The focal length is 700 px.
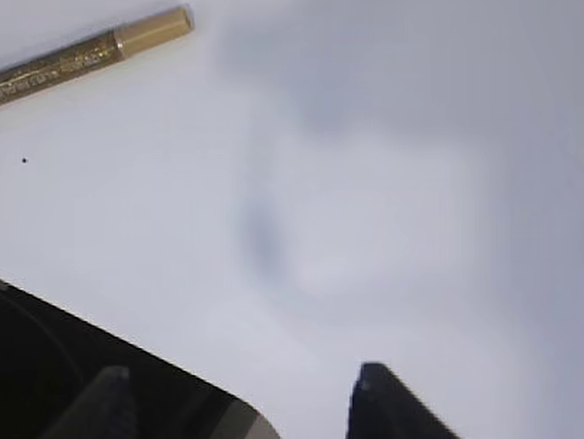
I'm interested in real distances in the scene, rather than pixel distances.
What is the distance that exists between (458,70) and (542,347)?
0.12 metres

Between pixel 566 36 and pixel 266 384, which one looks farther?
pixel 266 384

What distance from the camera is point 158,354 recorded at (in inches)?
13.02

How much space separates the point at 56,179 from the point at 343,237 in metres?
0.14

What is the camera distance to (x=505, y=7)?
299 millimetres

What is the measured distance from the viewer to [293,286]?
32.0 cm

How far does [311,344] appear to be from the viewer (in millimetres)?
322

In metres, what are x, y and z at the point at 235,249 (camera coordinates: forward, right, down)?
(0.321, -0.026, 0.014)

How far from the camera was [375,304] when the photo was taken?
317 mm

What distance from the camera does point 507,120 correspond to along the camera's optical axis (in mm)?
304

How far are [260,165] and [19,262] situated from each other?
0.423ft

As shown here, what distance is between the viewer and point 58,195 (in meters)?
0.33

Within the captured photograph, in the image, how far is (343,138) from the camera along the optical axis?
31.1 cm

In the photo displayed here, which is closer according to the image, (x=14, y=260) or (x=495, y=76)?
(x=495, y=76)

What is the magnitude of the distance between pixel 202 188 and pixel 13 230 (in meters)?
0.10

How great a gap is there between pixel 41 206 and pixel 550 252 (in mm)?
232

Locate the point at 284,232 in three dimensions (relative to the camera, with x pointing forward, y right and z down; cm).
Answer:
(31.8, -0.3, 0.6)

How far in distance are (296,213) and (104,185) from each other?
0.09 meters

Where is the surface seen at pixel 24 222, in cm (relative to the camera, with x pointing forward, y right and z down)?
(33.1, -12.9, 0.1)

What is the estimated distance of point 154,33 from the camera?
0.30m
